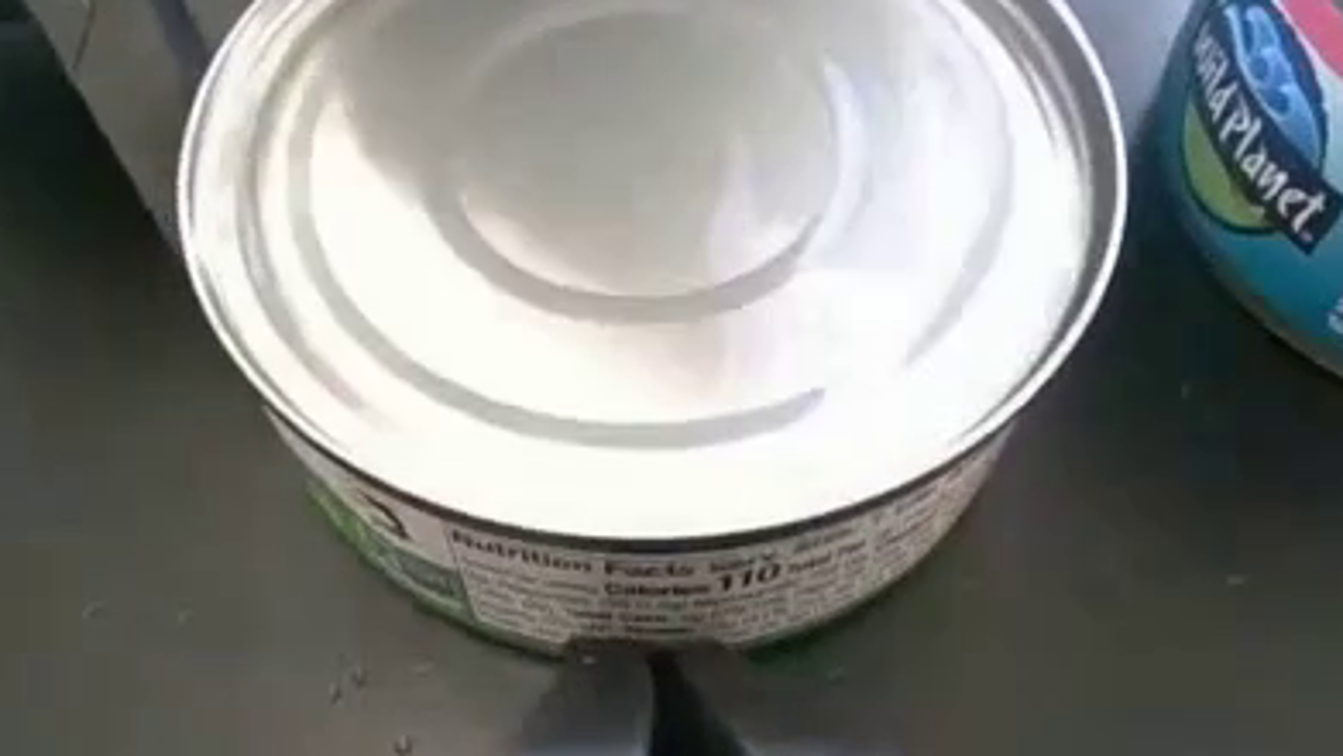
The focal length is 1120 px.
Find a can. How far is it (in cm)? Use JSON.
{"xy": [657, 152], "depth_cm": 9.4}
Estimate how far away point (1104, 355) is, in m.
0.12
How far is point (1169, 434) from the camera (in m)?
0.12
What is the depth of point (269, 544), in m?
0.11
